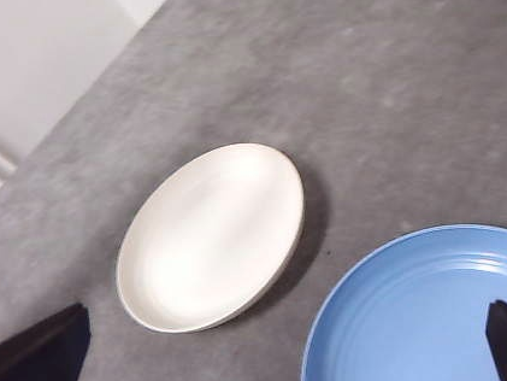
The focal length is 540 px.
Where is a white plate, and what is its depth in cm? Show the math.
Position in the image: (210, 241)
Endpoints: (133, 318), (290, 161)
Size in pixels = √((290 − 133)² + (318 − 161)²) = 222 px
Actual size ≈ 19.5 cm
Distance from the camera = focal length × actual size / size in pixels = 540 × 19.5 / 222 = 47.4 cm
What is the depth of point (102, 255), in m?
0.589
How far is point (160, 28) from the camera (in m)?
0.845
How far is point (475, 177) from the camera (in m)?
0.429
